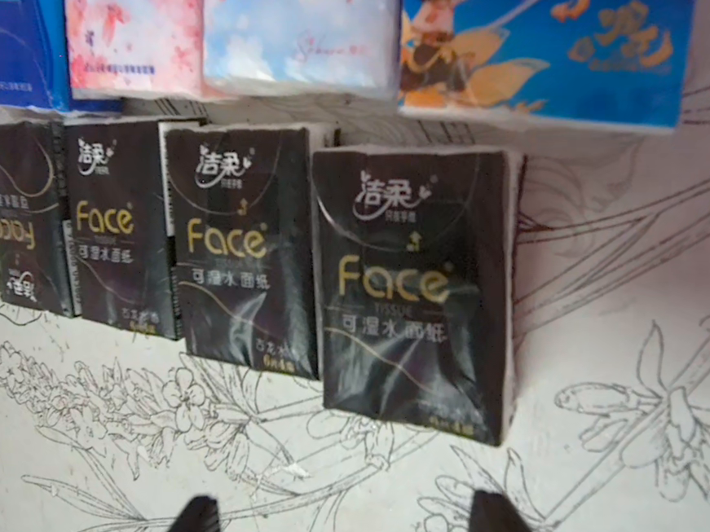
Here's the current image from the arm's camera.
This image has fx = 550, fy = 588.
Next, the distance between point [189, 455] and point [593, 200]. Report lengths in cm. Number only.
16.3
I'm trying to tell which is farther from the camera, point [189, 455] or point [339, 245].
point [189, 455]
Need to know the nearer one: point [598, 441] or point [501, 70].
point [501, 70]
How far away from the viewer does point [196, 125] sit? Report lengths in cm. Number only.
15.2
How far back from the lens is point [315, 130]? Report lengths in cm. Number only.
13.5
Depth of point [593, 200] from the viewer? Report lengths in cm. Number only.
12.6
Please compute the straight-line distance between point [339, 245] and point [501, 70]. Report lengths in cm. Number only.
5.3
